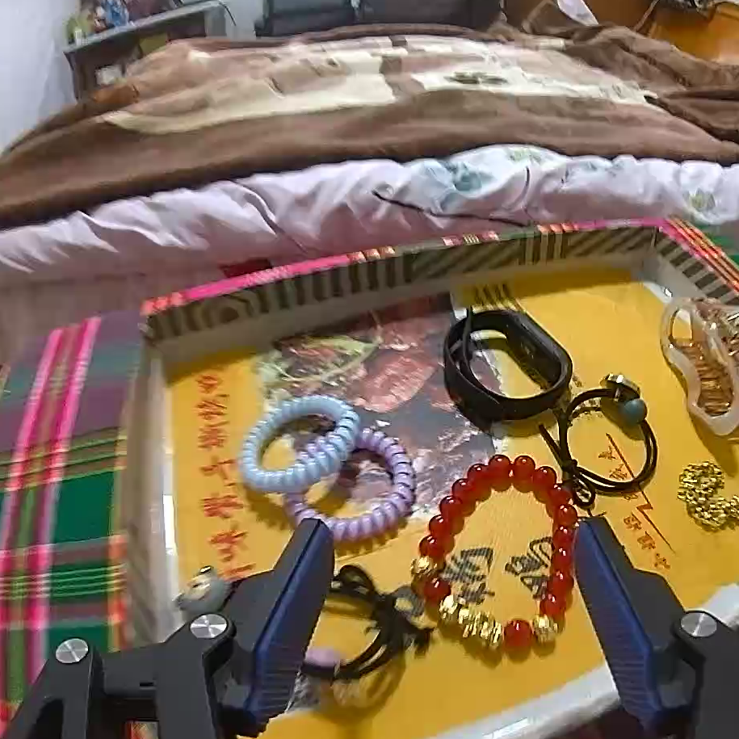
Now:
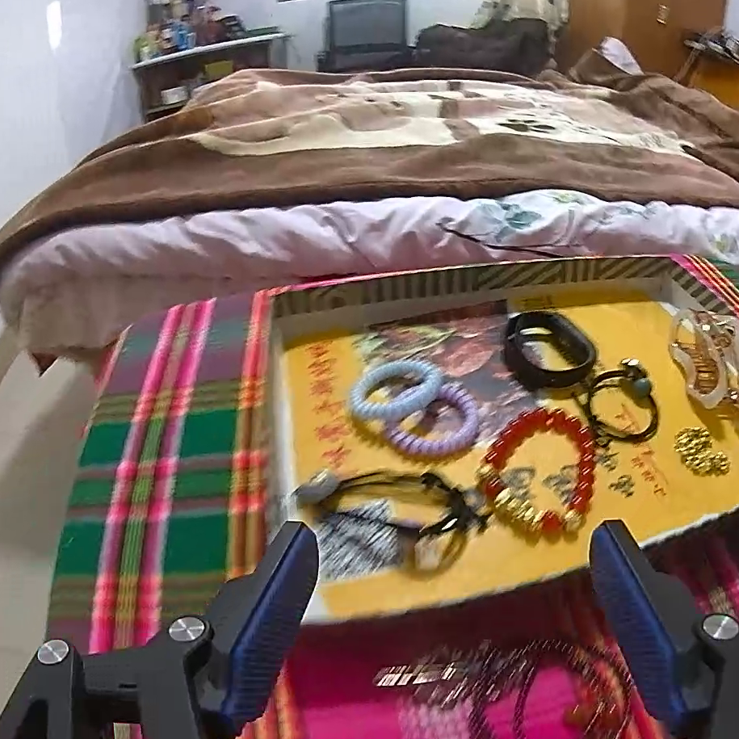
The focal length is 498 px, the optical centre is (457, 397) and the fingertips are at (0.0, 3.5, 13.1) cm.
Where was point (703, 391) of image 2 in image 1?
[712, 410]
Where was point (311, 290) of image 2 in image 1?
[195, 303]
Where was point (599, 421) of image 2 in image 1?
[579, 468]
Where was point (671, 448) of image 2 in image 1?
[674, 496]
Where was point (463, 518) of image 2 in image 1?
[395, 640]
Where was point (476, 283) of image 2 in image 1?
[409, 274]
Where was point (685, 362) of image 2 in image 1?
[683, 367]
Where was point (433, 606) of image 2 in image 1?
out of view
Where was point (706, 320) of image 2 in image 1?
[712, 314]
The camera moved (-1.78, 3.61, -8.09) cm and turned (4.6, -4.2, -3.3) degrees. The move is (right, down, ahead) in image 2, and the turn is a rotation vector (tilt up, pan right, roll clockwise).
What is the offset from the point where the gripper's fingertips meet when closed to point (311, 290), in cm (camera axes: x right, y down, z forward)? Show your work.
Match in image 1: (195, 303)
Lens distortion: too large to triangulate
Estimated depth ≈ 32.4 cm
Right of the camera ≈ -10.0 cm
Down from the camera ≈ -7.3 cm
From the fingertips = (right, down, depth) - fingertips = (-10.0, -7.3, 32.4) - (0.0, 3.5, 13.1) = (-10.0, -10.8, 19.3) cm
Would closing now pinch that exact spot? no
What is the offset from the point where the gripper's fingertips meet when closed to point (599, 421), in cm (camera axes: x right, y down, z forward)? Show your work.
Match in image 1: (579, 468)
Lens distortion: small
Without the rotation = (579, 468) rotated by (-4.6, 4.2, 3.3) degrees = (615, 520)
Shift in y = 520 - 421 = 99 px
Pixels from centre = 520 - 397 = 123 px
Depth = (focal length * move down - pixels from centre * move ahead) / shift = (498 * 3.61 - 123 * (-8.09)) / 99 = (1797.78 - (-995.07)) / 99 = 2792.85 / 99 = 28.2 cm
Right of the camera ≈ 8.3 cm
Down from the camera ≈ 1.5 cm
From the fingertips = (right, down, depth) - fingertips = (8.3, 1.5, 28.2) - (0.0, 3.5, 13.1) = (8.3, -2.0, 15.1) cm
Would closing now pinch that exact spot? no
